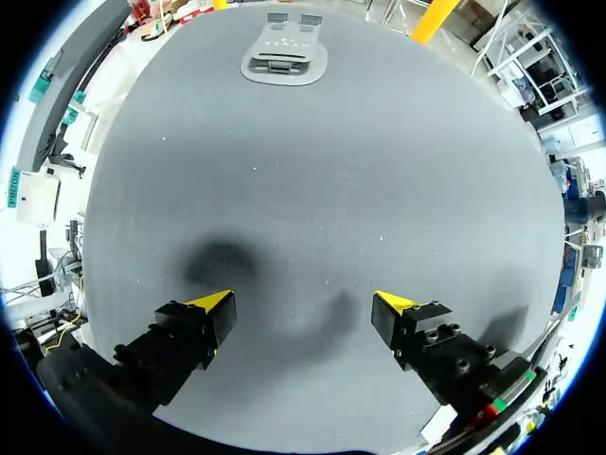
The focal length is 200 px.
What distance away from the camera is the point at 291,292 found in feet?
0.464

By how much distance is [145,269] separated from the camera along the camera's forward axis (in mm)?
132

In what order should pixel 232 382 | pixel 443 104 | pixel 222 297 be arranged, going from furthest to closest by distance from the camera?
pixel 443 104 > pixel 232 382 > pixel 222 297

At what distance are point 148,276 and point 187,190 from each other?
0.283ft

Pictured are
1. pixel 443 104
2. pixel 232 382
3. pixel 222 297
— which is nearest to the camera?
pixel 222 297

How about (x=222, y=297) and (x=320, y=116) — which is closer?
(x=222, y=297)

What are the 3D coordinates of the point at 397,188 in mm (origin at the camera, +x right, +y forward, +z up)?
(76, 151, 28)

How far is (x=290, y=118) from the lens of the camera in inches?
5.78

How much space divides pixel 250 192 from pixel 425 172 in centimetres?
15.1

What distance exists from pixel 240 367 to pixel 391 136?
243 mm

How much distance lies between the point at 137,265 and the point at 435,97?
0.354 metres

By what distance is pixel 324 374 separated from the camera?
140 millimetres

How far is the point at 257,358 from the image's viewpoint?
137 mm

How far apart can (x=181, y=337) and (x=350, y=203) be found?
0.445 feet

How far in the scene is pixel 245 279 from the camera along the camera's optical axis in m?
0.139

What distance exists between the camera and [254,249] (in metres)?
0.141

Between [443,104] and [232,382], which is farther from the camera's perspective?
[443,104]

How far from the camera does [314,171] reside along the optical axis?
0.146m

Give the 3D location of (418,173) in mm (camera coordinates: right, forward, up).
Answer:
(100, 153, 43)

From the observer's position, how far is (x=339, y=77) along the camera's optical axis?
15.2cm

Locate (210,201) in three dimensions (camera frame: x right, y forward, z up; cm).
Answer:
(-7.1, 14.0, 1.6)

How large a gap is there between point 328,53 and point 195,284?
9.91 inches
